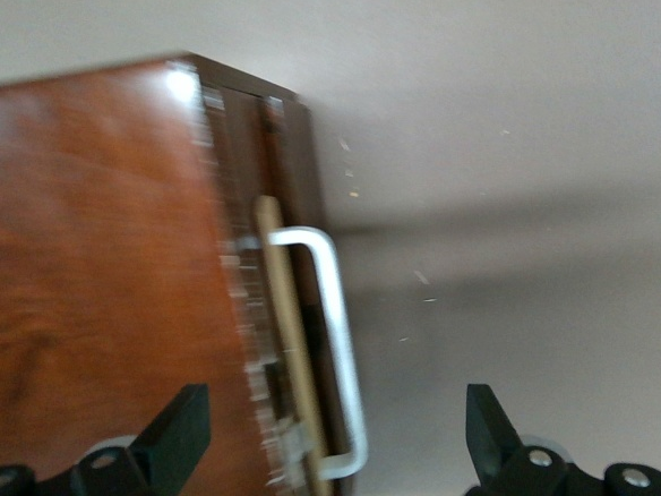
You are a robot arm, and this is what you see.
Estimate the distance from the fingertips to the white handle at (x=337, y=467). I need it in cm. 14.9 centimetres
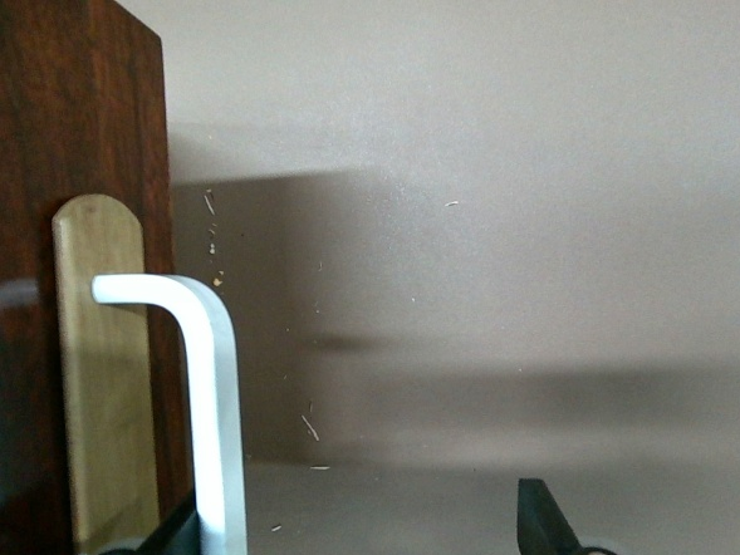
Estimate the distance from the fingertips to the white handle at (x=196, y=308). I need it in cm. 8.6 centimetres
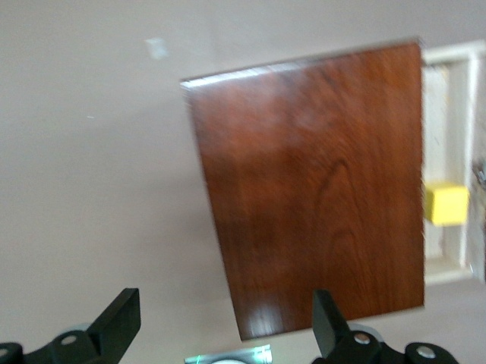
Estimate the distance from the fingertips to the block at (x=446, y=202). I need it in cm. 37.6 centimetres
